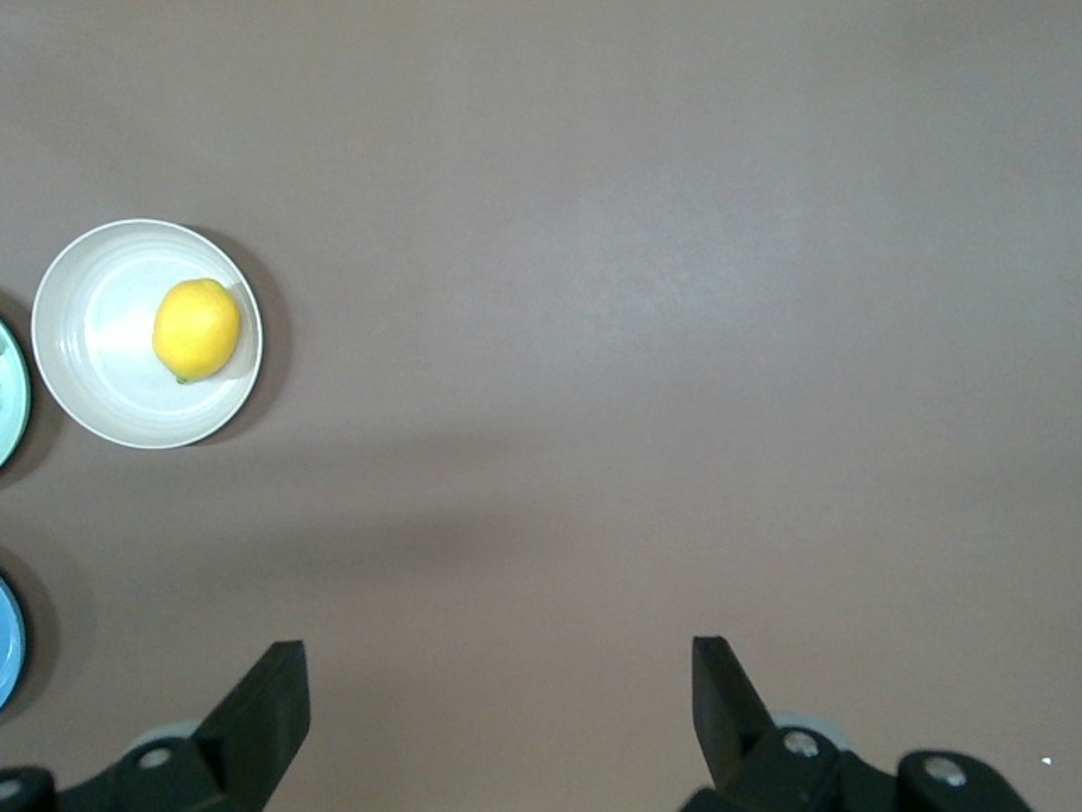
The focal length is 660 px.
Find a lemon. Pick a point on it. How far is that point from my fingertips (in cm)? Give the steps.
Where the fingertips would meet: at (501, 647), depth ~ 16.4 cm
Lemon: at (196, 329), depth ~ 52.8 cm
Ahead = object depth - fingertip depth = 52.8 - 16.4 = 36.4 cm
Right of the fingertips ~ -27.2 cm
Down from the fingertips ~ -12.5 cm
Total distance = sqrt(ahead**2 + right**2 + down**2) = sqrt(36.4**2 + (-27.2)**2 + (-12.5)**2) = 47.1 cm
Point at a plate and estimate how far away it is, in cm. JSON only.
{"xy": [102, 339], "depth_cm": 58.1}
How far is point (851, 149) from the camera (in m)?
0.582
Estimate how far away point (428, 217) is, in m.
0.584
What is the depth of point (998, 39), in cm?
57.5
